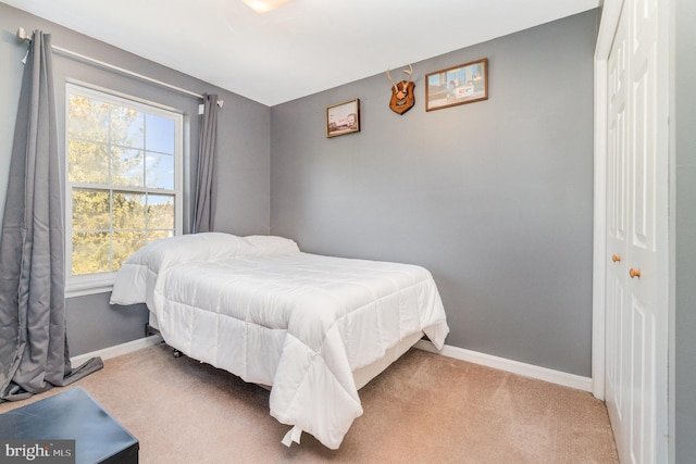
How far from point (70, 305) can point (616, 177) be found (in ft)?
11.9

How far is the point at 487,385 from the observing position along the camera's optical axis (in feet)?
6.92

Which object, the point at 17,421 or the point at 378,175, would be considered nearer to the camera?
the point at 17,421

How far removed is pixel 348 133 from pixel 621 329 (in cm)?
254

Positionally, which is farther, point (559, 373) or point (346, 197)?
point (346, 197)

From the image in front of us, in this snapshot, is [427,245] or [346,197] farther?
[346,197]

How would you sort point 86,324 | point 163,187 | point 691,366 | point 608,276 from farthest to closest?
point 163,187, point 86,324, point 608,276, point 691,366

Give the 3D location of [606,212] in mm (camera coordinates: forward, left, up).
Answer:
(1925, -1586, 120)

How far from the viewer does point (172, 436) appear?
1587mm

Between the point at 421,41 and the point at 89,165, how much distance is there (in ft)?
9.10

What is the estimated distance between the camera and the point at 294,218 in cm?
361

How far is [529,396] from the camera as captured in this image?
6.47 ft

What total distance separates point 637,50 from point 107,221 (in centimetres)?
341

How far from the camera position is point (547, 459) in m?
1.45

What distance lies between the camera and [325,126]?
3.32 metres

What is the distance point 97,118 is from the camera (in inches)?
98.9

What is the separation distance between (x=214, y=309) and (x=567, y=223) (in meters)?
2.34

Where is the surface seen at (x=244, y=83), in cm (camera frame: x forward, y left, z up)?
(317, 105, 151)

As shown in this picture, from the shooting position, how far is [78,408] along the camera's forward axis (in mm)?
1090

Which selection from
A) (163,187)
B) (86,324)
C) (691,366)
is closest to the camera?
(691,366)

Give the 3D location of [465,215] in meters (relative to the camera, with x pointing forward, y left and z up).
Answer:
(2.49, -0.94, 0.13)

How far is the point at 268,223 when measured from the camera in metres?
3.82

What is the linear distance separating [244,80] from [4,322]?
2621 millimetres
